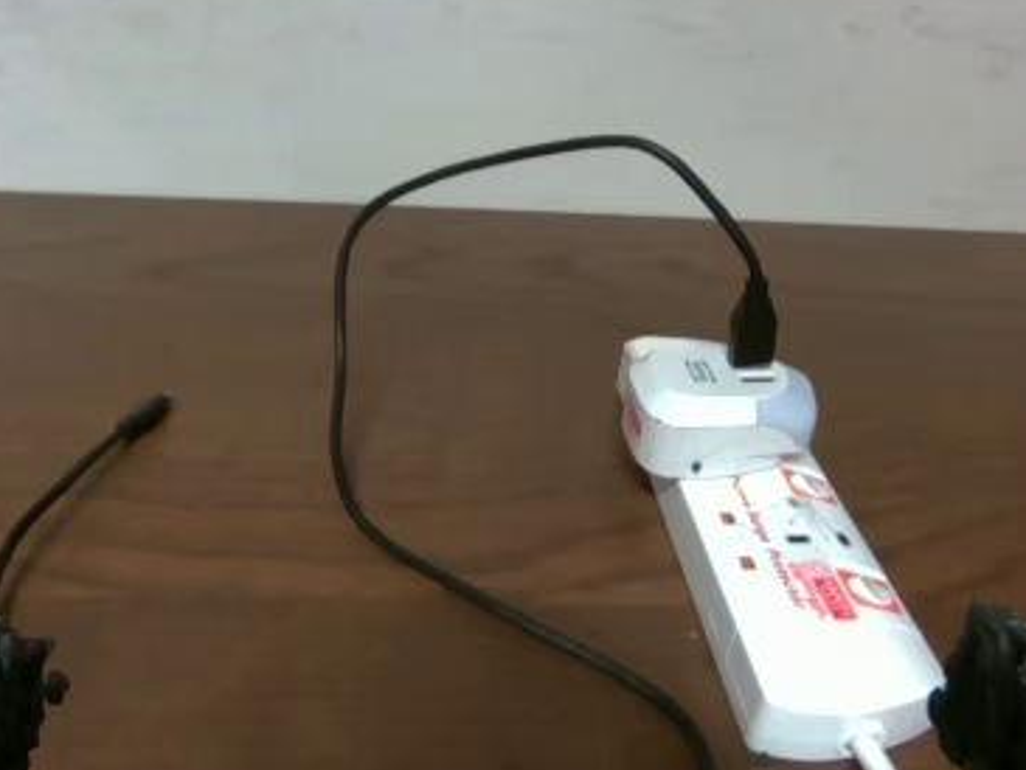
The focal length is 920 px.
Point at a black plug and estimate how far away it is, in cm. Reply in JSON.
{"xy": [754, 316], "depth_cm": 34.0}
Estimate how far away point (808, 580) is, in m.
0.302
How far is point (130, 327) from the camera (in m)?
0.459
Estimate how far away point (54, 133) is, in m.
0.570
